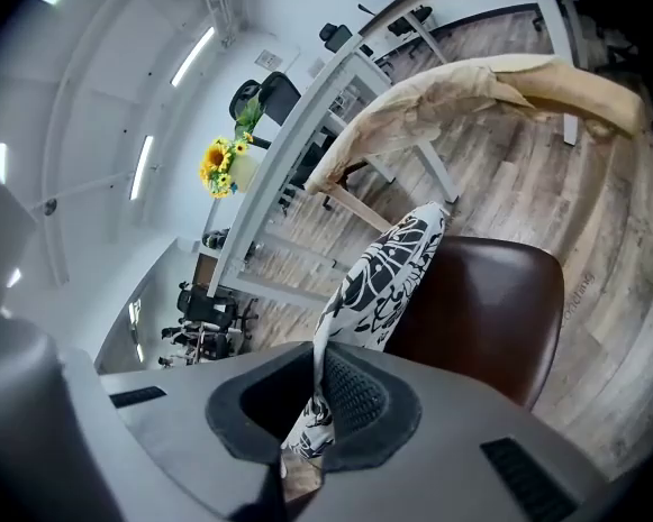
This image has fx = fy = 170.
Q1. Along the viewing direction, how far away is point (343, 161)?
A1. The depth is 9.3 inches.

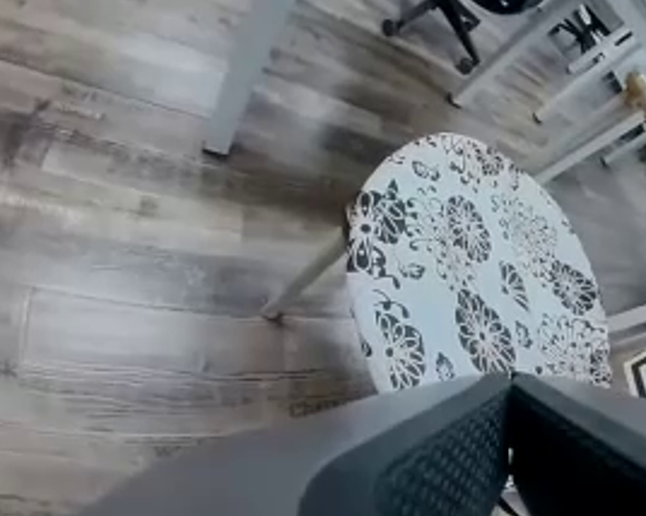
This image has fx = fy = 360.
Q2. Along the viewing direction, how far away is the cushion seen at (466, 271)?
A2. The depth is 15.0 inches.

